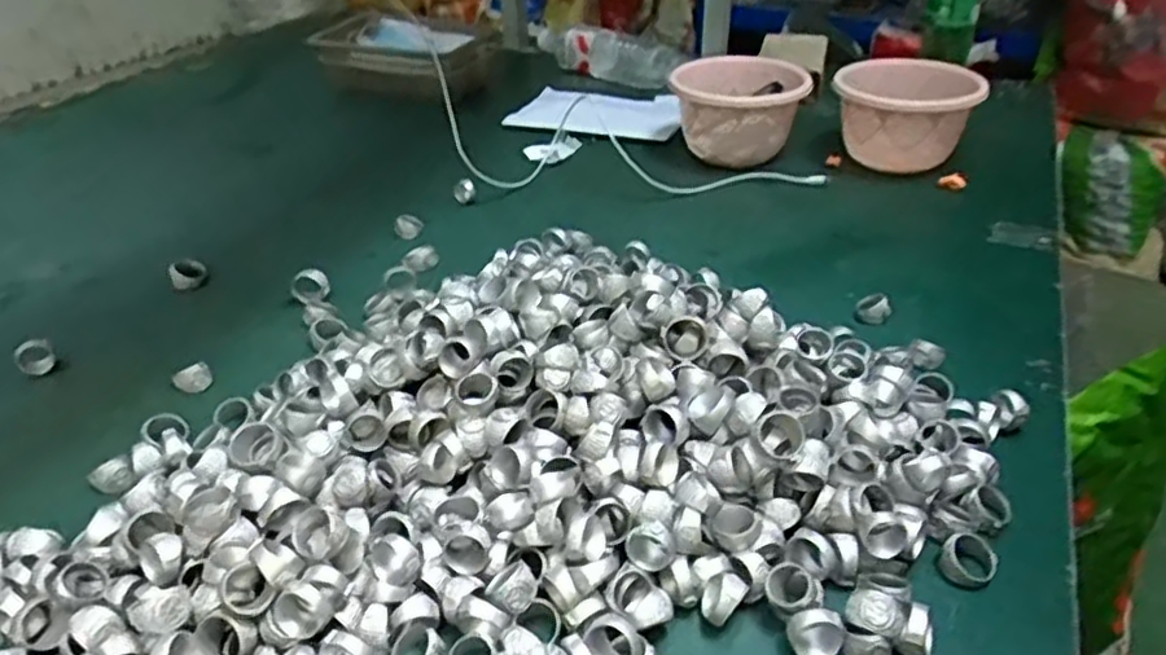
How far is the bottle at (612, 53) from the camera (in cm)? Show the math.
Edge pixels: (537, 37), (676, 67)
Physical span ≈ 20.6 cm
Span in pixels = √((676 − 537)² + (67 − 37)²) = 142 px
Focal length ≈ 820 px
Depth = focal length × physical span / span in pixels = 820 × 20.6 / 142 = 119.0 cm
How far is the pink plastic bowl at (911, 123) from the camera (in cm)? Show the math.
Edge pixels: (832, 87), (990, 87)
Physical span ≈ 18.9 cm
Span in pixels = 990 − 832 = 158 px
Depth = focal length × physical span / span in pixels = 820 × 18.9 / 158 = 98.1 cm
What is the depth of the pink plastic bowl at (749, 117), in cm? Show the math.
Edge pixels: (669, 86), (813, 86)
Physical span ≈ 16.4 cm
Span in pixels = 813 − 669 = 144 px
Depth = focal length × physical span / span in pixels = 820 × 16.4 / 144 = 93.4 cm
